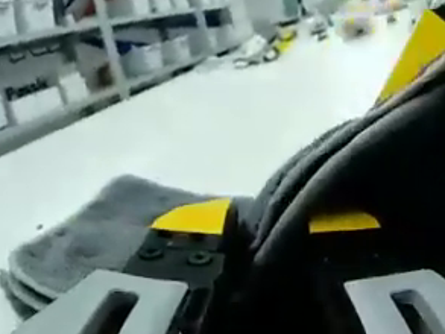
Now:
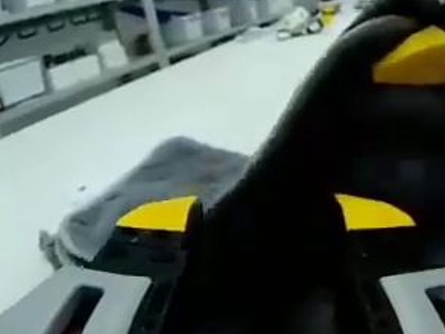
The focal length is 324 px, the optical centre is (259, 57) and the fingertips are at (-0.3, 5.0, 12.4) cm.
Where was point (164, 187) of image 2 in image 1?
[114, 225]
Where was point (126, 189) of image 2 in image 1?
[75, 226]
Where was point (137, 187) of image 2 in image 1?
[85, 225]
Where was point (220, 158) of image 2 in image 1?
[169, 196]
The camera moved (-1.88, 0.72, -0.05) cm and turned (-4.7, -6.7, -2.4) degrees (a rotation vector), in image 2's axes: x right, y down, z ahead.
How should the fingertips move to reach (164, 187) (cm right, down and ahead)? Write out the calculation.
Same point in image 1: (114, 225)
Lens distortion: too large to triangulate
Depth: about 23.6 cm
Right of the camera: about -7.5 cm
Down from the camera: about 10.4 cm
Offset = (right, down, depth) - fingertips = (-7.5, 10.4, 23.6) - (-0.3, 5.0, 12.4) = (-7.2, 5.4, 11.2) cm
Is that point where the fingertips would close? no
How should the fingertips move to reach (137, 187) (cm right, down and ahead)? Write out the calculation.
Same point in image 1: (85, 225)
Lens distortion: too large to triangulate
Depth: about 23.6 cm
Right of the camera: about -9.9 cm
Down from the camera: about 10.7 cm
Offset = (right, down, depth) - fingertips = (-9.9, 10.7, 23.6) - (-0.3, 5.0, 12.4) = (-9.6, 5.7, 11.2) cm
Is that point where the fingertips would close? no
